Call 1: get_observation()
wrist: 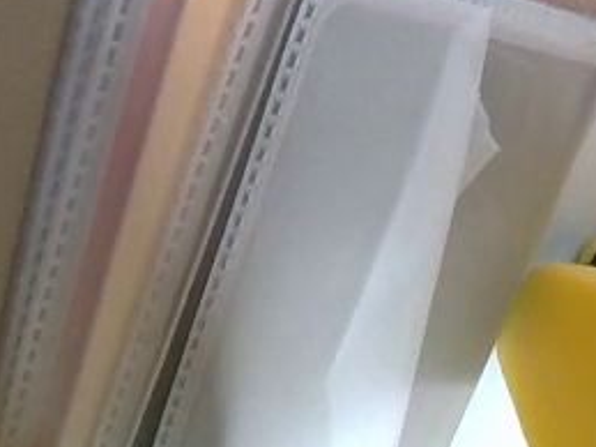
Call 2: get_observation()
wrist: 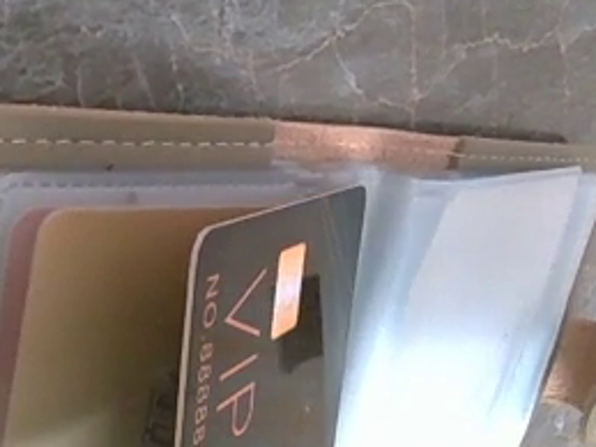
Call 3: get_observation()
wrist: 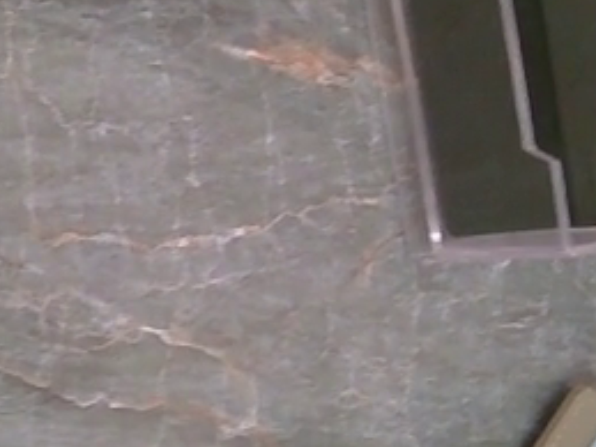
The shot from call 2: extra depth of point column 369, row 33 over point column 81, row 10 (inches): 1.5
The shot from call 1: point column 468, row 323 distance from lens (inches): 5.1
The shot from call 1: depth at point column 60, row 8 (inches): 2.7
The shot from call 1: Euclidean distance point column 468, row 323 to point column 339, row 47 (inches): 2.3
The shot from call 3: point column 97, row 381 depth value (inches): 9.2
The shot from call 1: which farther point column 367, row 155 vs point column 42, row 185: point column 367, row 155
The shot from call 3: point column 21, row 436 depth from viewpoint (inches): 8.9
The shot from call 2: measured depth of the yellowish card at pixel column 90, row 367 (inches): 4.4
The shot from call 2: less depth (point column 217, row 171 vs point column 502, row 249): point column 217, row 171
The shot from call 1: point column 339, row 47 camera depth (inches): 3.3
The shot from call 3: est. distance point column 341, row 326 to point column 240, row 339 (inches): 1.2
